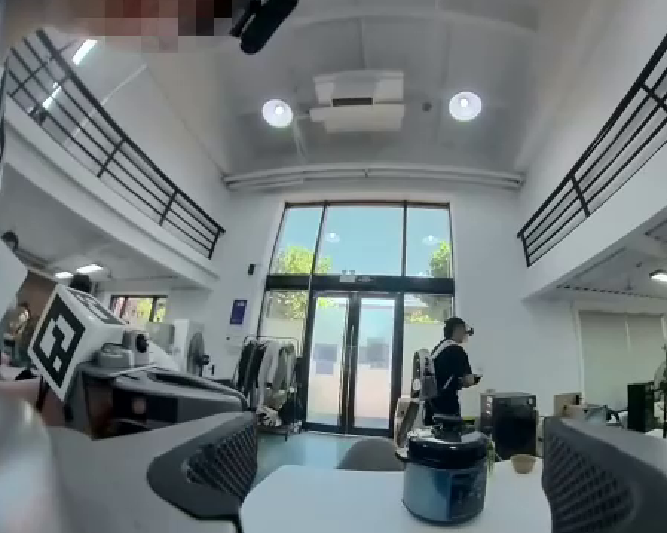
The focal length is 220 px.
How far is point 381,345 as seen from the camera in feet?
12.665

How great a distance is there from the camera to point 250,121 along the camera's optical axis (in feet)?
16.618

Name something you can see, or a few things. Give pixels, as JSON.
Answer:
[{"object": "rice cooker", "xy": [444, 478]}]

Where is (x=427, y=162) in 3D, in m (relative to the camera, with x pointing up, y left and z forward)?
(2.292, -1.868, 4.418)

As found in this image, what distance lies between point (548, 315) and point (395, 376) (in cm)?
310.8

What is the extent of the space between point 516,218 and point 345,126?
13.001 ft

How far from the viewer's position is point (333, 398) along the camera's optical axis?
3.724m

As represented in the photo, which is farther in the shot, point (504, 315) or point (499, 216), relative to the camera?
point (499, 216)

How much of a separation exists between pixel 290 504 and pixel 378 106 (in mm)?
5047

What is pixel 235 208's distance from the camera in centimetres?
591.7

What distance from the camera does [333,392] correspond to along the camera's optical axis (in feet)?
12.366

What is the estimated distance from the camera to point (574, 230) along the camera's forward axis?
6.378 ft

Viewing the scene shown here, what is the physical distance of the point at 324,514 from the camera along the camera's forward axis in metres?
0.465

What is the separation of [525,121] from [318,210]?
4.773m

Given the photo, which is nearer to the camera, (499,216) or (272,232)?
(499,216)

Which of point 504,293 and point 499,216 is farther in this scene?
point 499,216

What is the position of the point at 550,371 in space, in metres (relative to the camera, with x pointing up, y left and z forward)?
(-1.702, -3.668, 2.411)

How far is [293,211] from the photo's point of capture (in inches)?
228.51
